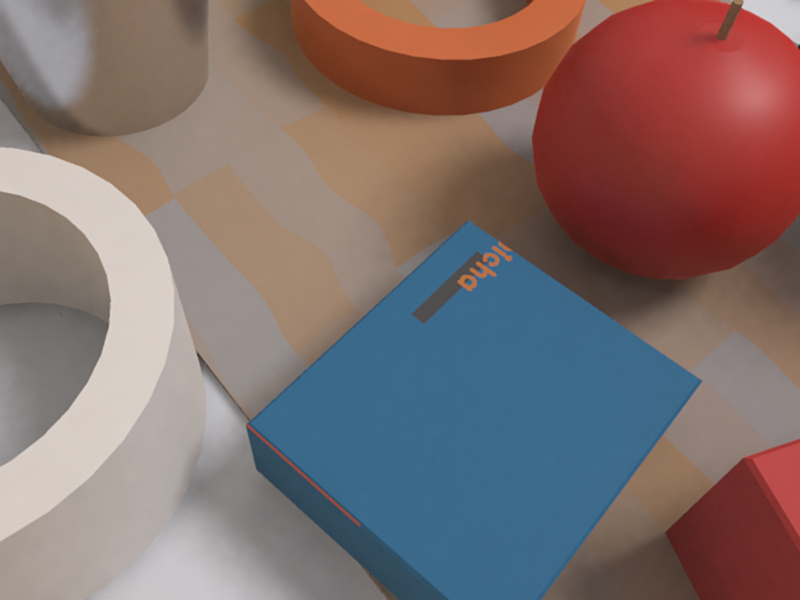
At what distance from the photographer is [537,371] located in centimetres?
19.2

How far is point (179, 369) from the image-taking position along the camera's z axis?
177 mm

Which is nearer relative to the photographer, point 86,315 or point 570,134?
point 570,134

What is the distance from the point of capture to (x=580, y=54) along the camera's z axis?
0.691 feet

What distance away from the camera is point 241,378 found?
0.714 feet

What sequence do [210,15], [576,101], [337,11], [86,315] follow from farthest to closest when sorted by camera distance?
[210,15], [337,11], [86,315], [576,101]

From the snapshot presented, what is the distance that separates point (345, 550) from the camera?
193mm

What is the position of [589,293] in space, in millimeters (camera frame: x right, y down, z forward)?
(56, -2, 240)

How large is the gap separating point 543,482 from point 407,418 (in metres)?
0.033

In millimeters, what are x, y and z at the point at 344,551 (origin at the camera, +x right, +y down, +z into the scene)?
(-13, 61, 196)

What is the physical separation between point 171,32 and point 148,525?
0.464ft

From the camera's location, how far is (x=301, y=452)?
0.582 ft

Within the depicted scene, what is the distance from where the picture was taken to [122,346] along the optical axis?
167 millimetres

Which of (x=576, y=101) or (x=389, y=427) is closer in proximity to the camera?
(x=389, y=427)

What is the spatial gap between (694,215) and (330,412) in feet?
0.325

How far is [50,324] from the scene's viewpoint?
0.226 metres

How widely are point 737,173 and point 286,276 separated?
0.123m

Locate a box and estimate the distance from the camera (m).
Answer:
(469, 426), 0.183 m
